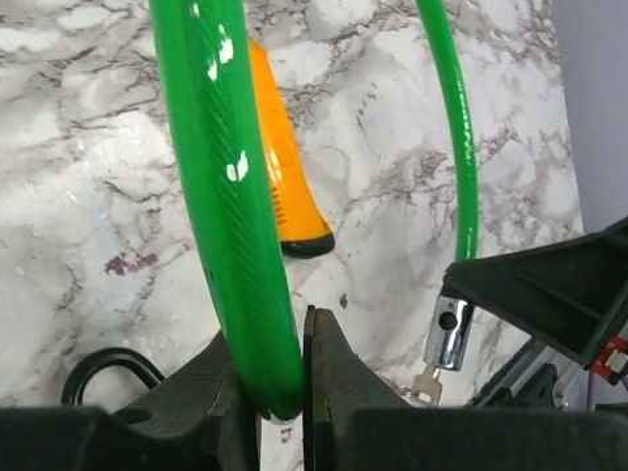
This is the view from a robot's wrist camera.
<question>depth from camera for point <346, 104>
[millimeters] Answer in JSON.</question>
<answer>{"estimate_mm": 344}</answer>
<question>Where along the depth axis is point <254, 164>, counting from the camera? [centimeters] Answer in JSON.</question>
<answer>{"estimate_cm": 7.8}</answer>
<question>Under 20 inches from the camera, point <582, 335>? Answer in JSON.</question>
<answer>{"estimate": true}</answer>
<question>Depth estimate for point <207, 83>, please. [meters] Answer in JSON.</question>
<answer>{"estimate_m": 0.073}</answer>
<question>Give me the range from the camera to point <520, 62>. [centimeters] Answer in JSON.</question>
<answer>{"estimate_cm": 54.2}</answer>
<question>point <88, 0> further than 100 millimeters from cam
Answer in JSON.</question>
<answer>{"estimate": true}</answer>
